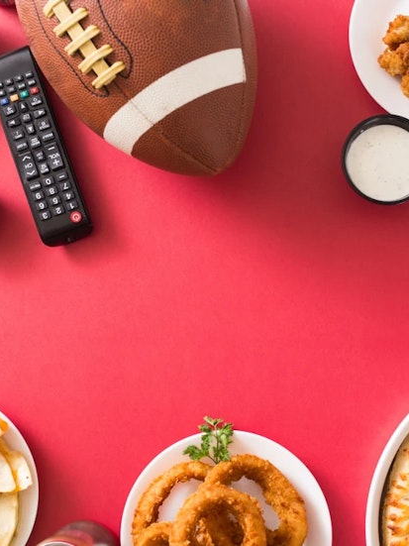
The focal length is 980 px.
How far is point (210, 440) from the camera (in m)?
0.804
